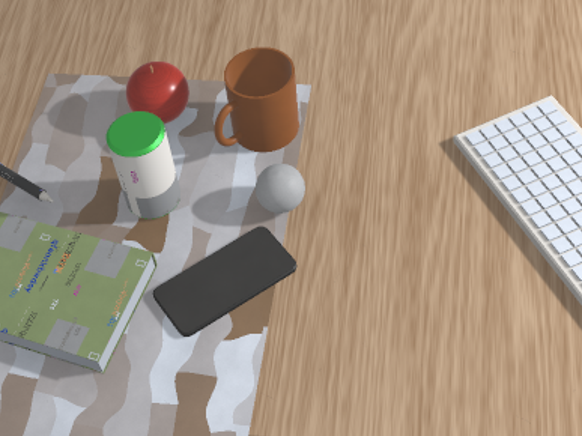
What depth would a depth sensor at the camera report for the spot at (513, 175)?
114.0 cm
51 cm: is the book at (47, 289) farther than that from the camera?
yes
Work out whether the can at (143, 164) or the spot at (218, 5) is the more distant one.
the spot at (218, 5)
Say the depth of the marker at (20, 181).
118.3 cm
